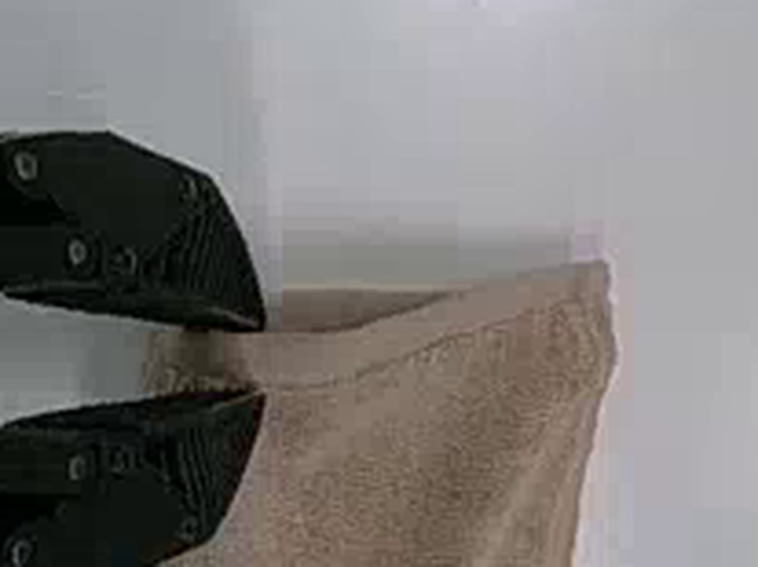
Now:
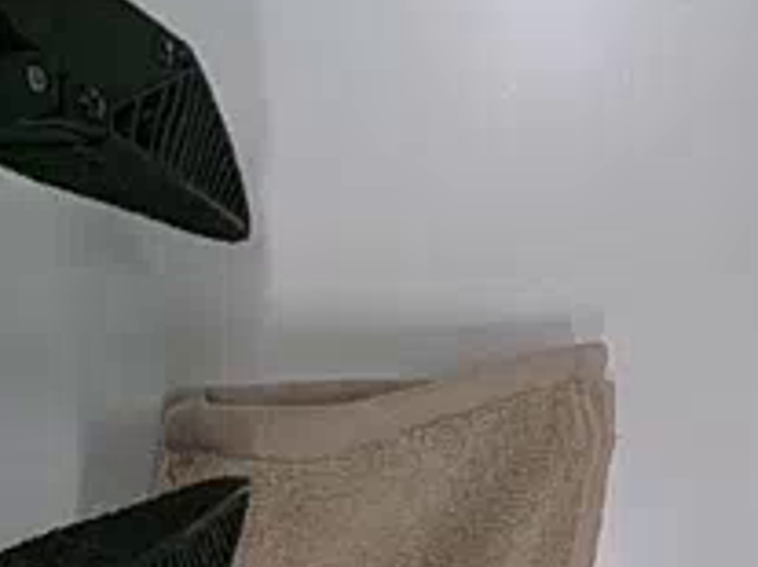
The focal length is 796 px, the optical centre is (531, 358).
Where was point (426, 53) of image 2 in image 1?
out of view
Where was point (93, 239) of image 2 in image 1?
out of view
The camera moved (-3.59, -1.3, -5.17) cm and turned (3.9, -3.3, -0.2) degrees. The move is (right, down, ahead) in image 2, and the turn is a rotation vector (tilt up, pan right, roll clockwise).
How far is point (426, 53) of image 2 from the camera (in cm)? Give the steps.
Same point in image 1: out of view, so can't triangulate
Depth by eye: about 25.5 cm
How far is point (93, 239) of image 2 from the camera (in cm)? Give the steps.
Same point in image 1: out of view, so can't triangulate
Depth by eye: about 21.4 cm
